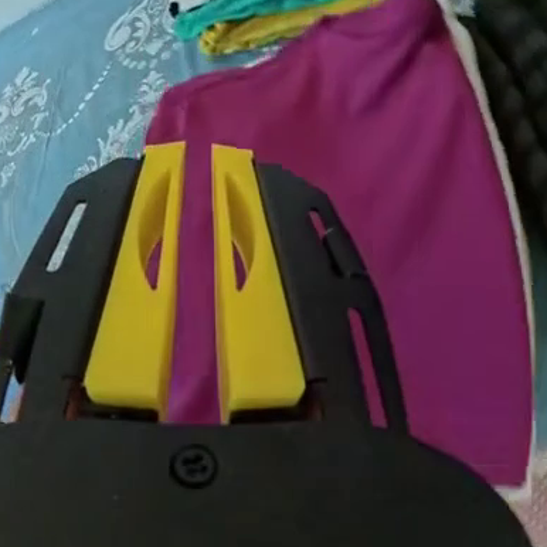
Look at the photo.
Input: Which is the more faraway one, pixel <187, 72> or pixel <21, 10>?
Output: Looks like pixel <21, 10>.
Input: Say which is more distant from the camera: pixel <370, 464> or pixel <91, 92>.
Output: It would be pixel <91, 92>.
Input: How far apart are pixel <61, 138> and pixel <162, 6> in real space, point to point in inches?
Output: That's roughly 13 in.
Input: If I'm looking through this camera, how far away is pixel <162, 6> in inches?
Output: Approximately 25 in.
